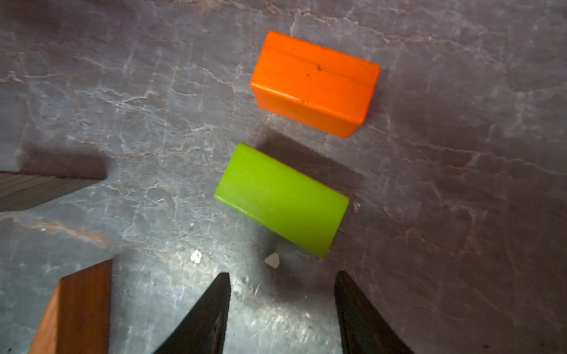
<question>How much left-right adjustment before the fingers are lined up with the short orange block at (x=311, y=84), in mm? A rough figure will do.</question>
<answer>15 millimeters to the right.</answer>
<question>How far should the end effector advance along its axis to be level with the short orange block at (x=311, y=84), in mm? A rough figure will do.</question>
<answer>44 millimeters.</answer>
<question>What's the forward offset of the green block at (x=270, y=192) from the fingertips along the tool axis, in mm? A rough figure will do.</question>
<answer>22 millimeters.</answer>
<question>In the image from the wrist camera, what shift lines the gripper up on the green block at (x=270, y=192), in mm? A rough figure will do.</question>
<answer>6 millimeters to the left, then 36 millimeters up.</answer>
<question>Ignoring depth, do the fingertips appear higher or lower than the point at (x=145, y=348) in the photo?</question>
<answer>Higher.</answer>
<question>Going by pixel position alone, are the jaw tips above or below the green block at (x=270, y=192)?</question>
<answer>Below.</answer>
